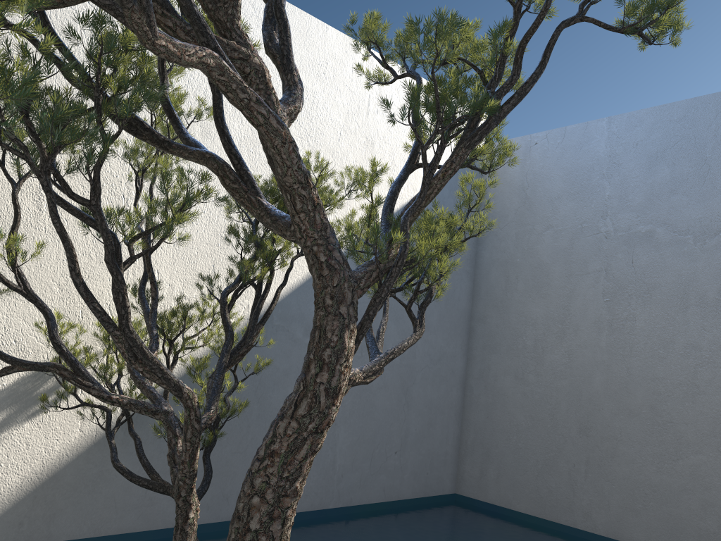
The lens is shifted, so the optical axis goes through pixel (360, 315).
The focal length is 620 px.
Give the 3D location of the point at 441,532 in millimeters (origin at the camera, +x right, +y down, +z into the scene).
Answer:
(495, 1330, 3827)

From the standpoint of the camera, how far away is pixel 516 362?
178 inches

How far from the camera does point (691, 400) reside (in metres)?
3.64

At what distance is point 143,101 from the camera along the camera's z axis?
1.49 meters

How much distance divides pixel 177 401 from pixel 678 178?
323cm

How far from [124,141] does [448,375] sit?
2792 mm

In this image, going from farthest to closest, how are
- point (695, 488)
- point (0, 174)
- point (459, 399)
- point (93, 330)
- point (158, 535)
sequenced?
point (459, 399), point (695, 488), point (158, 535), point (93, 330), point (0, 174)

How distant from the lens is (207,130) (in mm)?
3323

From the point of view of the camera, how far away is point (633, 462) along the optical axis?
384 cm

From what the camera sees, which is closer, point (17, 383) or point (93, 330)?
point (17, 383)

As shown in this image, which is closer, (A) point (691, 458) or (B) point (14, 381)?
(B) point (14, 381)

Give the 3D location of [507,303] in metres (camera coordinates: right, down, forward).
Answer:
(1.10, -0.09, 4.65)

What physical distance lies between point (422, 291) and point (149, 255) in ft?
3.37

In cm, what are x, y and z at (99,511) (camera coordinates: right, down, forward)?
(-125, 93, 297)

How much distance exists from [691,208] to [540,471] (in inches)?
76.9

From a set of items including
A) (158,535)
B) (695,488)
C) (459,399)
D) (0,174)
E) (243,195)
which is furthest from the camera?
(459,399)

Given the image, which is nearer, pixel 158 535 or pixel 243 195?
pixel 243 195

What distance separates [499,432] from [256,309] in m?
2.69

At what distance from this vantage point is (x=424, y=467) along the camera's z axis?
4550 mm

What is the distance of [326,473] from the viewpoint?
12.9 ft

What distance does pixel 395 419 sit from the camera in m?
4.33

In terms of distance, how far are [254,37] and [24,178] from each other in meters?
1.89

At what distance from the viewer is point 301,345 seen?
3.77 metres
